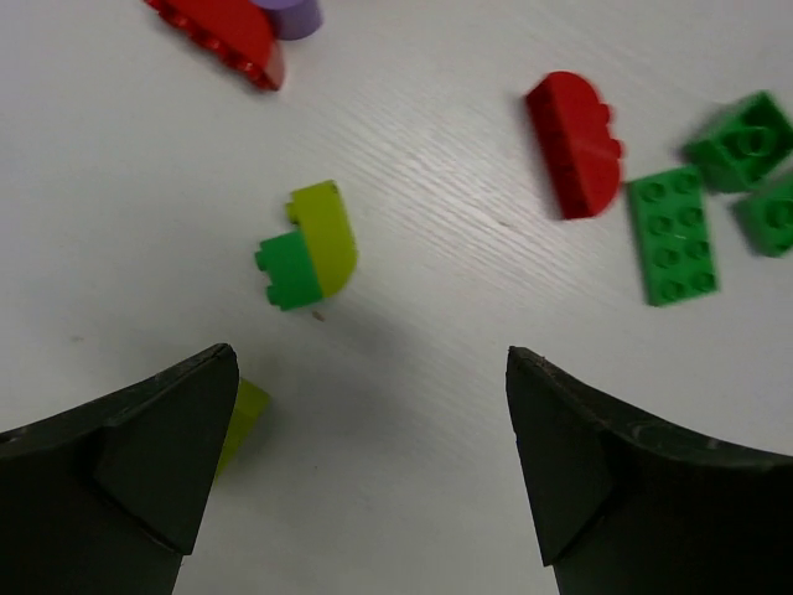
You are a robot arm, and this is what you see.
For the fingers to line up with the red lego seen at (568,112), the hand should shift 80 millimetres to the right.
The red lego seen at (568,112) lies ahead of the gripper tips, along the gripper axis, by 109 millimetres.
